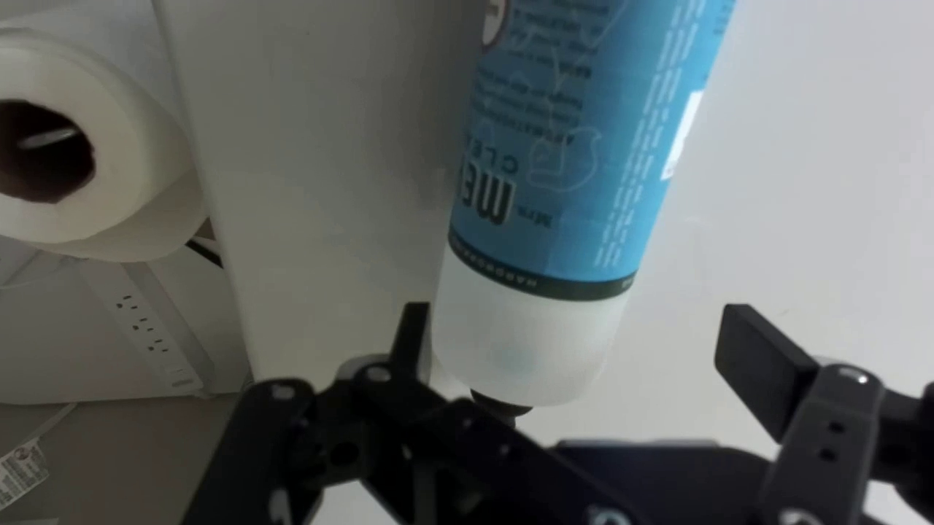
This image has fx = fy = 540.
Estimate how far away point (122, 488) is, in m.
0.537
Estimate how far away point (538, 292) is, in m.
0.151
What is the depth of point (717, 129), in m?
0.190
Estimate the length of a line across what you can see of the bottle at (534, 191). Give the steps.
Physical size: about 5.6 cm
Opposite edges: (460, 178), (657, 213)
Apparent size = sqrt((657 - 460)^2 + (213 - 178)^2) = 200 px
